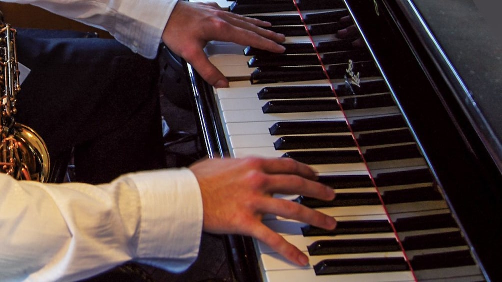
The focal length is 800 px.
The actual length of the white piano key at (x=316, y=259) is close to 14.3 cm.
Along its longest axis, the shirt cuff at (x=168, y=218) measures 10.3 cm.
